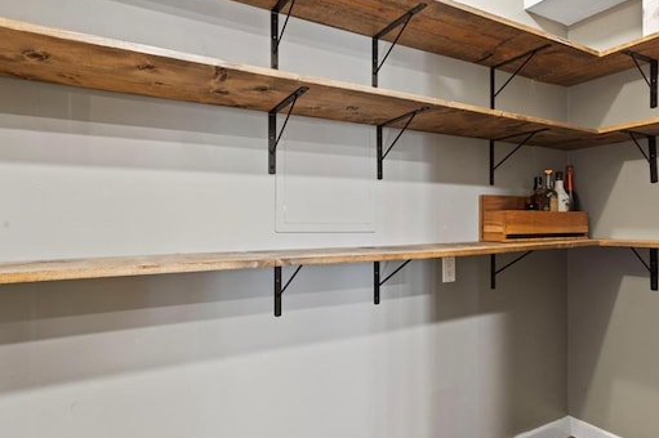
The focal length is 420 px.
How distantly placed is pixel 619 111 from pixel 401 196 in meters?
1.23

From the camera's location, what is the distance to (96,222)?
1.17 metres

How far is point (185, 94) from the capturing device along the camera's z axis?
124cm

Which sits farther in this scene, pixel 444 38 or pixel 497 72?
pixel 497 72

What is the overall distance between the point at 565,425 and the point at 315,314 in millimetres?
1667

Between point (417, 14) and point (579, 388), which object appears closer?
point (417, 14)

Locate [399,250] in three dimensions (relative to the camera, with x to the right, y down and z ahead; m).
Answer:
(0.23, 0.11, 1.46)

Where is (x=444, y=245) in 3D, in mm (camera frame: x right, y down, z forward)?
(456, 107, 1733)

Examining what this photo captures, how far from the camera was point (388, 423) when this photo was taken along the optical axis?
1721mm

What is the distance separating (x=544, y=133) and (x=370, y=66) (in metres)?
0.84

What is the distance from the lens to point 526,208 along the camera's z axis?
215 cm

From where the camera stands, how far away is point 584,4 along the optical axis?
2103mm

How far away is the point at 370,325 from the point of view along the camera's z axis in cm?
168

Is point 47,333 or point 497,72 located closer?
point 47,333

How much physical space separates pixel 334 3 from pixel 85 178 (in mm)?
967

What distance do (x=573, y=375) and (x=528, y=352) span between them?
0.38 m

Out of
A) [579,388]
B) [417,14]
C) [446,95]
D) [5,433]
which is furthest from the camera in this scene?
[579,388]

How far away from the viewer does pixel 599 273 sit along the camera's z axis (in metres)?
2.24

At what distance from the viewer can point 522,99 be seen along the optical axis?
2163 millimetres

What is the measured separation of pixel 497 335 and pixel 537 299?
1.09 feet

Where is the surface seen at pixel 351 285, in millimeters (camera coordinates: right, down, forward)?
(81, 256, 1632)

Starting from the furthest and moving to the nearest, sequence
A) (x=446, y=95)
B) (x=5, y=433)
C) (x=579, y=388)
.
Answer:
(x=579, y=388), (x=446, y=95), (x=5, y=433)

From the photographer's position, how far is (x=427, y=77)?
1844mm
